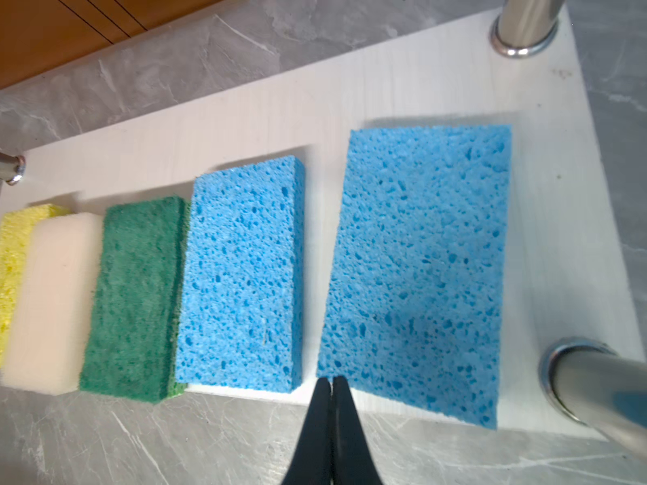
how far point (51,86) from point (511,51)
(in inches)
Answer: about 24.7 in
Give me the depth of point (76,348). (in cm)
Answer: about 19.1 cm
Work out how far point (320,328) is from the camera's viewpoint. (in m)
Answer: about 0.157 m
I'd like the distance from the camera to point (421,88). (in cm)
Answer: about 15.4 cm
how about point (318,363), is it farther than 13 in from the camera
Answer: no
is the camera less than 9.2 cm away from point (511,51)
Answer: no
